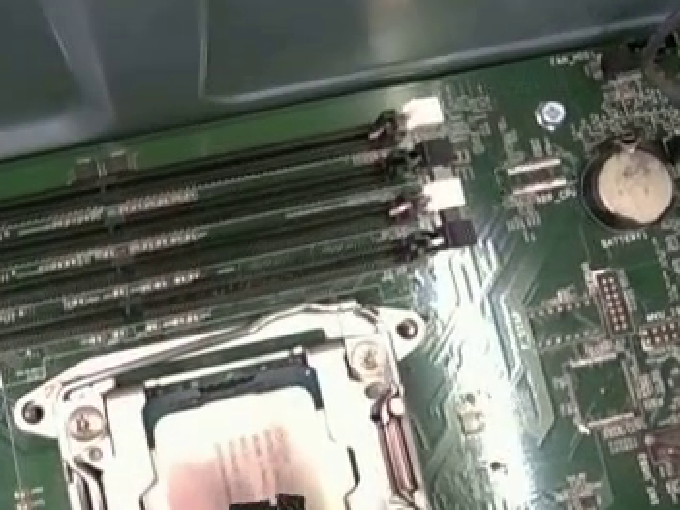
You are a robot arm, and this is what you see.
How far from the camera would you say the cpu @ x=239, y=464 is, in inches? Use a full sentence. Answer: The estimated depth of the cpu @ x=239, y=464 from the camera is 7.0 in.
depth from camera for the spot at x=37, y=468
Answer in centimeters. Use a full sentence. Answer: The spot at x=37, y=468 has a depth from the camera of 17.7 cm.
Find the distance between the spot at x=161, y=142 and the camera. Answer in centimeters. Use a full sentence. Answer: The depth of the spot at x=161, y=142 is 19.2 cm.
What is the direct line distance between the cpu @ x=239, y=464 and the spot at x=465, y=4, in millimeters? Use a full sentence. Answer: Going straight from the cpu @ x=239, y=464 to the spot at x=465, y=4 covers 114 mm.
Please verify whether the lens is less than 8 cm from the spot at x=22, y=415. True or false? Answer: false
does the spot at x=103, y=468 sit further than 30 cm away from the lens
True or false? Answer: false
